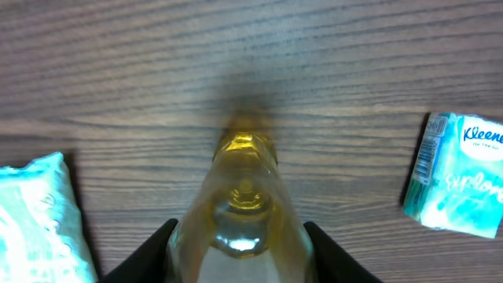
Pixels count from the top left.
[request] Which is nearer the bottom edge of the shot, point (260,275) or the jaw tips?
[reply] point (260,275)
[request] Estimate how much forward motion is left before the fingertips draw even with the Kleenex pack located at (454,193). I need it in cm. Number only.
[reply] 6.3
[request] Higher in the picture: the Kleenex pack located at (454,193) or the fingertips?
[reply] the Kleenex pack located at (454,193)
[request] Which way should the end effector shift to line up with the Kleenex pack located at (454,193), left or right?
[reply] right
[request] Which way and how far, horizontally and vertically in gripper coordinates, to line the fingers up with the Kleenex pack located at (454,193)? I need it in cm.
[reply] 13.3 to the right; 2.8 down
